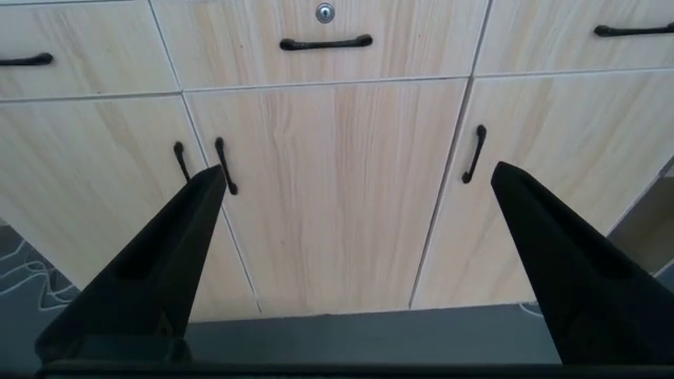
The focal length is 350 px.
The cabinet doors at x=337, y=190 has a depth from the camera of 0.715 m.
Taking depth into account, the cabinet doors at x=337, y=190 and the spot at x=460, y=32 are 0.362 m apart.
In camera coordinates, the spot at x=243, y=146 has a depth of 0.610 m.
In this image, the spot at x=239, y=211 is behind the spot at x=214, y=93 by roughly 0.214 m.
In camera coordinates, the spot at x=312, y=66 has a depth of 0.511 m.
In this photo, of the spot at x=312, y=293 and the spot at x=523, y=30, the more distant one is the spot at x=312, y=293.
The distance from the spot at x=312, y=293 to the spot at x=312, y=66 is 0.731 m.
